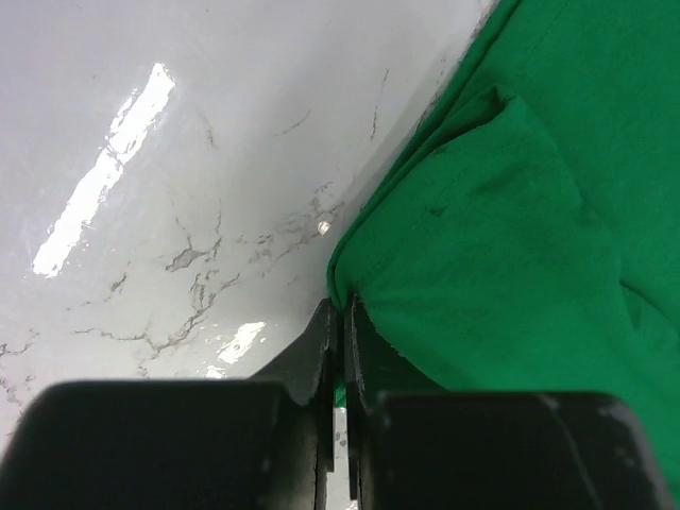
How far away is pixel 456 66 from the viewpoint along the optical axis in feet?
0.43

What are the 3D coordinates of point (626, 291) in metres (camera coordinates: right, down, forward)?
(0.122, 0.015, 0.179)

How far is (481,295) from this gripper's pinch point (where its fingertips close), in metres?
0.06

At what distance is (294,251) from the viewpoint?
141 millimetres

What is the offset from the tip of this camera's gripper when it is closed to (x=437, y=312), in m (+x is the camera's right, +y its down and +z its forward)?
(0.037, 0.003, 0.010)

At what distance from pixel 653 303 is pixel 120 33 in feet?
0.75

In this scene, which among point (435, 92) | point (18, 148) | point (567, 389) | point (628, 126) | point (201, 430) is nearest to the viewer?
point (201, 430)

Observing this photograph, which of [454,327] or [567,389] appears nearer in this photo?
[454,327]

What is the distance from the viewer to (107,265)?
12.8cm

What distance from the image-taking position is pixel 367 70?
12.5 cm

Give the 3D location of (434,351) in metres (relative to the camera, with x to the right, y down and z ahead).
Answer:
(0.035, 0.038, 0.167)

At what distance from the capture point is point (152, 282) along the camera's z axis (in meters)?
0.13

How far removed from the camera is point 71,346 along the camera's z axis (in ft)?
0.44

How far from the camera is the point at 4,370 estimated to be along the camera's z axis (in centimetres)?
13.2

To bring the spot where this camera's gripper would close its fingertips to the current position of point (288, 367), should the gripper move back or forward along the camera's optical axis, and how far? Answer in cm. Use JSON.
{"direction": "back", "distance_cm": 6.3}

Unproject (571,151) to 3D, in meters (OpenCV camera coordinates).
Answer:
(0.083, -0.039, 0.152)

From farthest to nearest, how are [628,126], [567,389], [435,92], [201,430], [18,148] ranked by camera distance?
[567,389] > [628,126] > [435,92] > [18,148] > [201,430]

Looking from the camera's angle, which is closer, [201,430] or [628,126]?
[201,430]

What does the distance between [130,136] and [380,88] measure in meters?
0.07

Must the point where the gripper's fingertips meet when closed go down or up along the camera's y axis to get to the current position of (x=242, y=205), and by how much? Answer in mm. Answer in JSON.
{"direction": "up", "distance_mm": 35}

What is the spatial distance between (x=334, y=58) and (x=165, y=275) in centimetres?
8.5

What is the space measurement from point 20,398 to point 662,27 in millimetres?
252

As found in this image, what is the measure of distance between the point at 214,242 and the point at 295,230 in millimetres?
27

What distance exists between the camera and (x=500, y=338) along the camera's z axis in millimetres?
173

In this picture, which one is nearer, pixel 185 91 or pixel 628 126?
pixel 185 91

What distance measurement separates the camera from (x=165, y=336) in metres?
0.14

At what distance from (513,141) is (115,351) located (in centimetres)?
15.2
